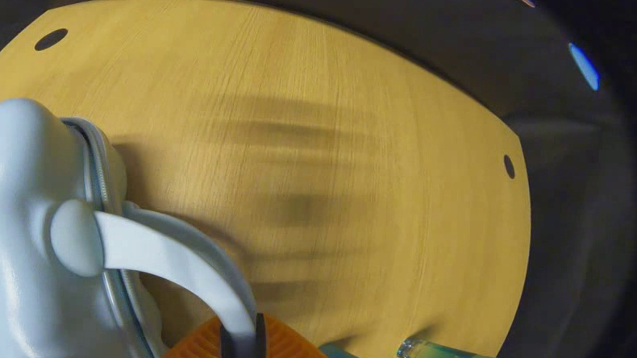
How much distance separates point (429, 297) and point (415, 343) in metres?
0.06

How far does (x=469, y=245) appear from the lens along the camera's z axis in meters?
0.31

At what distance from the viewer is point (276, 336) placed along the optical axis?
0.338ft

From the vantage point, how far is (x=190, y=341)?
0.09m

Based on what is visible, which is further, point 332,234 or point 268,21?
point 268,21

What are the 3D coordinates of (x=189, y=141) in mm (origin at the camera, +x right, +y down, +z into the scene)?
(-103, -38, 192)

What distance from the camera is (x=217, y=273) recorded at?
0.321ft

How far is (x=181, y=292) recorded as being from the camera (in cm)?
16.3

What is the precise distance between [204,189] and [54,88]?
215 millimetres

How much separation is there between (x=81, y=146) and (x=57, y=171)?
1.12 inches

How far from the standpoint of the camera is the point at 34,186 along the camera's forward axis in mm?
56

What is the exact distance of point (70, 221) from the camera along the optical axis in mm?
67

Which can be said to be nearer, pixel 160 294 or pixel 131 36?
pixel 160 294

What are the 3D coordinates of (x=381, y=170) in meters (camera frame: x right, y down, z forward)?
(0.066, -0.011, 0.264)

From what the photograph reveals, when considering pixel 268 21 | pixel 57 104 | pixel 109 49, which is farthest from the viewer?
pixel 268 21

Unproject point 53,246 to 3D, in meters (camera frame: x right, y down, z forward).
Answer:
(-0.106, 0.028, 0.060)

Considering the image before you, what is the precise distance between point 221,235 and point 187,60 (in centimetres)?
19.7

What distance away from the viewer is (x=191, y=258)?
0.09 m

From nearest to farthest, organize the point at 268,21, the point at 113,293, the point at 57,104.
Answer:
the point at 113,293 → the point at 57,104 → the point at 268,21

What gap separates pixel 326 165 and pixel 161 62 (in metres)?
0.20

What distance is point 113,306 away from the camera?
0.08 metres

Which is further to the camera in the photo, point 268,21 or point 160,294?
point 268,21

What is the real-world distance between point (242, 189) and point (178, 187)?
52 mm
